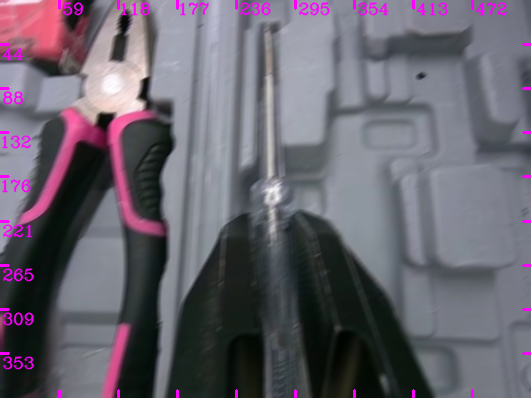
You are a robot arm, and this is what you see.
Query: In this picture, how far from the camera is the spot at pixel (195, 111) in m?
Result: 0.115
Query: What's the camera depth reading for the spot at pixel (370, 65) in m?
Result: 0.116
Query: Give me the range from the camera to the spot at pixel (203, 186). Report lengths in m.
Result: 0.109
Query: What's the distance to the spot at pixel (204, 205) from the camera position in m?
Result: 0.108
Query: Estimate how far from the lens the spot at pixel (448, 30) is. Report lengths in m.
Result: 0.108
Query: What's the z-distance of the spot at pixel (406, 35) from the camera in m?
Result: 0.111
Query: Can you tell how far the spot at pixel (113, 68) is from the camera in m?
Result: 0.121
